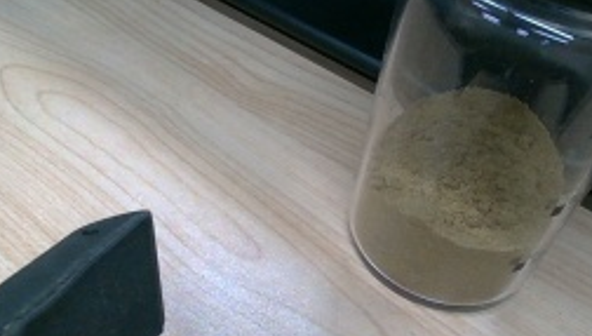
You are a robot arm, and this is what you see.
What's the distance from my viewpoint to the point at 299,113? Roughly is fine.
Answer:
24 cm
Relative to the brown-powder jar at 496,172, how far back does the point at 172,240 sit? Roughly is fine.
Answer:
6 cm
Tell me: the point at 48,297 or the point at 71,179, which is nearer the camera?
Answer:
the point at 48,297
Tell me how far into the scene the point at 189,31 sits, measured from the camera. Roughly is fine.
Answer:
28 cm
